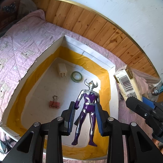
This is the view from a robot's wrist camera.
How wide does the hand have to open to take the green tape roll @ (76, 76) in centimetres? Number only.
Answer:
4.8
